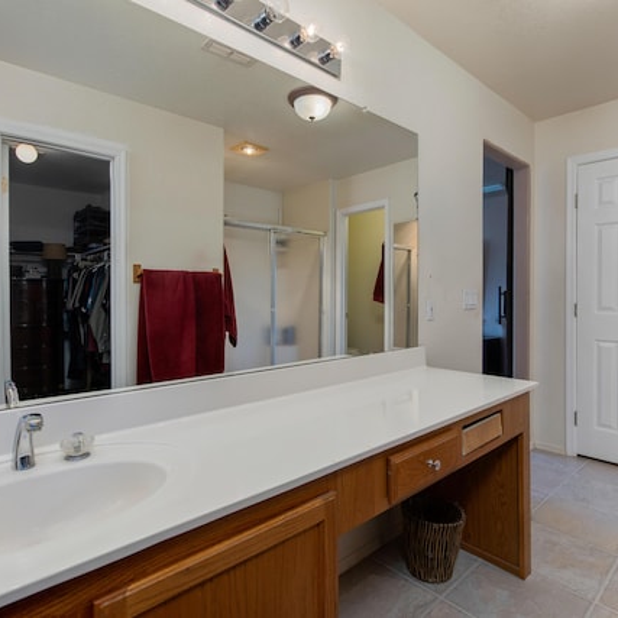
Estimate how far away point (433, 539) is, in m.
1.65
